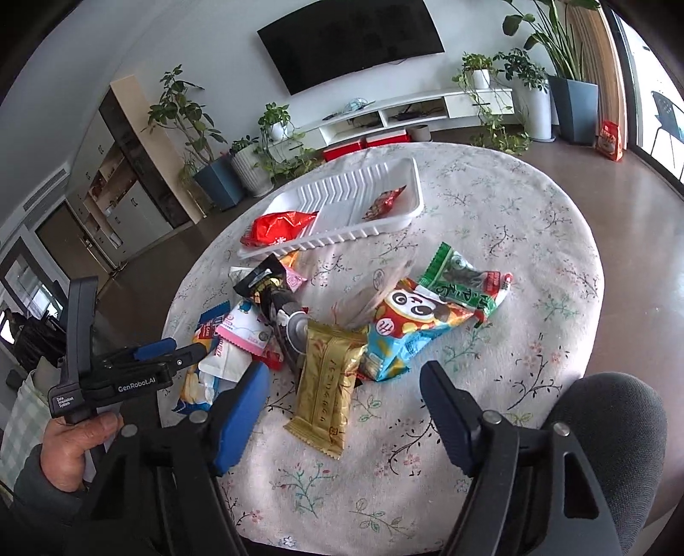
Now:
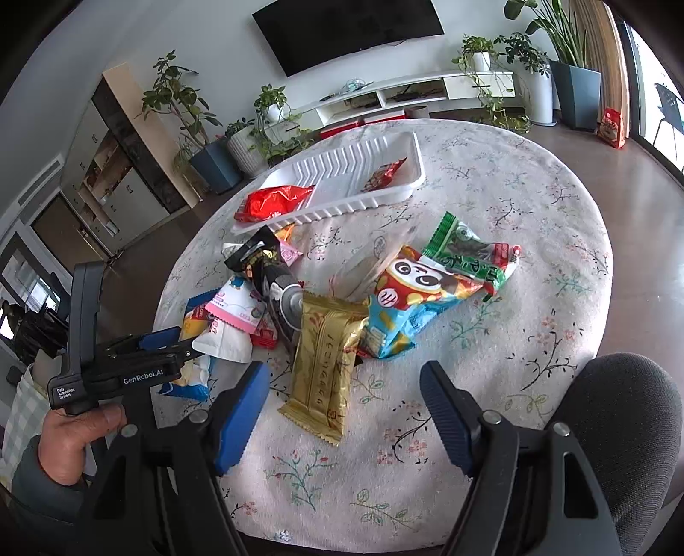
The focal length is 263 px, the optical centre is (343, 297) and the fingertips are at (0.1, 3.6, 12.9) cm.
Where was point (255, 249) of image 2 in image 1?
[263, 276]
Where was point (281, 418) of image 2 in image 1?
[287, 434]
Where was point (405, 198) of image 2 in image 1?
[404, 226]
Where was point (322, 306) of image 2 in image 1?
[325, 333]
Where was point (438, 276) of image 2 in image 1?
[432, 306]
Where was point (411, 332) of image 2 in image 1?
[406, 357]
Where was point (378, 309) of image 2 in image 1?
[376, 337]
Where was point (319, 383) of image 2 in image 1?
[322, 403]
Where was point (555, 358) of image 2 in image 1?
[540, 380]
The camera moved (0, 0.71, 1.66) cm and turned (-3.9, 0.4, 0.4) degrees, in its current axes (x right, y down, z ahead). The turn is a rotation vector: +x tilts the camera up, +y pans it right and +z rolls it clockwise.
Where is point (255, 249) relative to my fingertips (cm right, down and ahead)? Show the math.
Match in image 1: (263, 276)
Lens distortion: small
With the camera's turn undone = (263, 276) rotated by (3.9, -0.4, -0.4) degrees = (260, 258)
Shift in y = 258 - 249 = 9 px, too small to triangulate
Depth ~ 21.8 cm
Right of the camera ~ -7.7 cm
Down from the camera ~ -4.1 cm
Offset = (right, down, depth) - fingertips = (-7.7, -4.1, 21.8) - (0.1, 3.6, 12.9) = (-7.8, -7.7, 8.9) cm
Would closing now pinch that exact spot? no
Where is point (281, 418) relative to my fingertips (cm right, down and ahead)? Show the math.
Match in image 1: (287, 434)
Lens distortion: too large to triangulate
Depth ~ 16.9 cm
Right of the camera ~ -4.3 cm
Down from the camera ~ 8.6 cm
Offset = (right, down, depth) - fingertips = (-4.3, 8.6, 16.9) - (0.1, 3.6, 12.9) = (-4.4, 5.0, 4.0) cm
Would closing now pinch that exact spot? no
